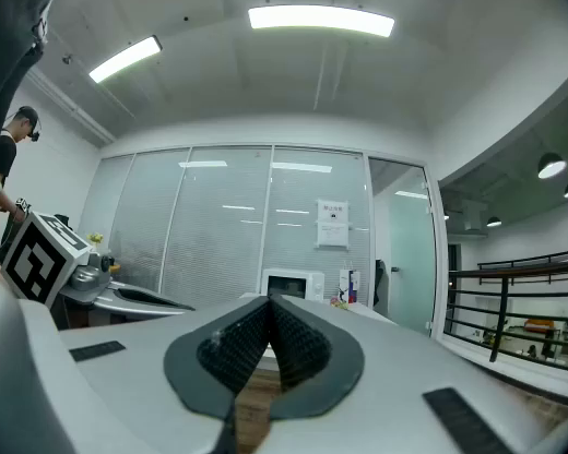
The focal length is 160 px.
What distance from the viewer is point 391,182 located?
5.951 feet

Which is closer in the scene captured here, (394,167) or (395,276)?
(394,167)

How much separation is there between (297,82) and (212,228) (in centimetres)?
239.9

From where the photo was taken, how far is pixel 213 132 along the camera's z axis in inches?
73.44

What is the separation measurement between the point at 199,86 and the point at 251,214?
92.88 inches

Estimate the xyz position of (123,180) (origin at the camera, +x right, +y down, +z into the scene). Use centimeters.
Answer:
(-238.4, -66.3, 177.5)

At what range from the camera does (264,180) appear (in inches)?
67.53

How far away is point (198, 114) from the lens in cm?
194.4

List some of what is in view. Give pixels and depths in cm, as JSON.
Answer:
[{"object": "white microwave", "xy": [291, 286], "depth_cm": 111.3}]

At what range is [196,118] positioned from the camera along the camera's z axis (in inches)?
75.94

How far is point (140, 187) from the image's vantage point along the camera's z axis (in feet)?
5.725

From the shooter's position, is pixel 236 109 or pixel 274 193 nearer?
pixel 274 193

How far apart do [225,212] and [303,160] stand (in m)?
1.022

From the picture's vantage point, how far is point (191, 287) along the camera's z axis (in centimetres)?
150.9

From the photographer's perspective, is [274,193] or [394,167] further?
[394,167]

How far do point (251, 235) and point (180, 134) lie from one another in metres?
1.816

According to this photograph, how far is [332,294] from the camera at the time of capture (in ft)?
4.901

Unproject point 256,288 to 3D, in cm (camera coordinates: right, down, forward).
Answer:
(-25.6, 58.5, 150.6)
